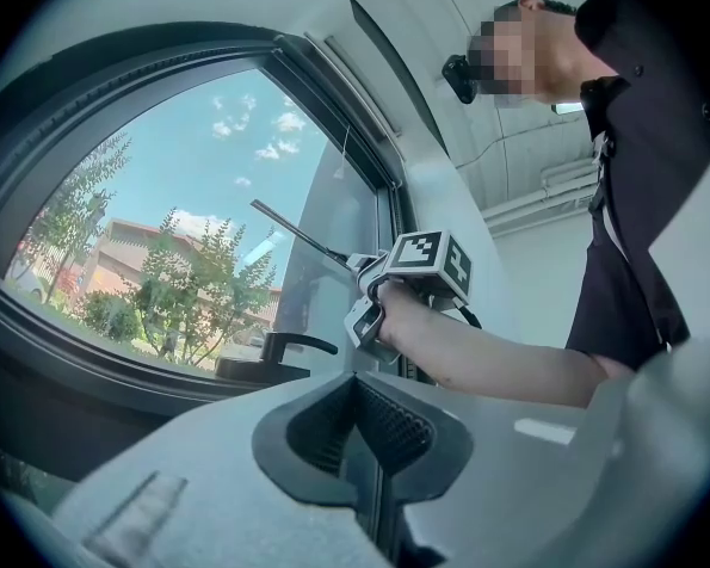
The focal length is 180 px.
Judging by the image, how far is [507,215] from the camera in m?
1.496

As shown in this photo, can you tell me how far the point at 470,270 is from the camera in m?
0.191

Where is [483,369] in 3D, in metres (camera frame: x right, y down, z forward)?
(0.117, 0.077, 0.135)

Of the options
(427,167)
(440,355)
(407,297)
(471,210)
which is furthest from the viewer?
(427,167)

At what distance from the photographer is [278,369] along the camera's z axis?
18.9 cm

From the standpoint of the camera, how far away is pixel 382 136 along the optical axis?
104.9 centimetres

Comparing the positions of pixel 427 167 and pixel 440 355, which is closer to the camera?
pixel 440 355

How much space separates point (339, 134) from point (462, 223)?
1.708 feet

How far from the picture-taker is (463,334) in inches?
6.27

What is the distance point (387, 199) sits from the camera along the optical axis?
0.684 metres

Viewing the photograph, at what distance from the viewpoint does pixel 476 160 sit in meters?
1.335

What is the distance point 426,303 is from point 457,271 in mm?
60

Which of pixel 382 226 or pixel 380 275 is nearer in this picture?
pixel 380 275

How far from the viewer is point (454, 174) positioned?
62.6 cm

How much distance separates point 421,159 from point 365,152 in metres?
0.401

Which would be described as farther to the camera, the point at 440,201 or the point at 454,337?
the point at 440,201

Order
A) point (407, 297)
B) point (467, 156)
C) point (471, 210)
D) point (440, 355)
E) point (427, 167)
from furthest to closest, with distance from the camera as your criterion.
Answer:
point (467, 156)
point (427, 167)
point (471, 210)
point (407, 297)
point (440, 355)

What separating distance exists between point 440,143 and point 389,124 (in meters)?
0.511

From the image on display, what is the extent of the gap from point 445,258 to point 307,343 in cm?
19.7

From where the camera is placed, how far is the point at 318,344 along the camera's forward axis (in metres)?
0.246

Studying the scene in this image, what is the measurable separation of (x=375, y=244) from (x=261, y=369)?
1.784ft

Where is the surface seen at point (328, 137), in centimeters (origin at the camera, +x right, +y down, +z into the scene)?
(-9.3, -53.3, 54.7)

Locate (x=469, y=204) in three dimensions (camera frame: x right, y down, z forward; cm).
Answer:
(40.1, -27.7, 54.2)
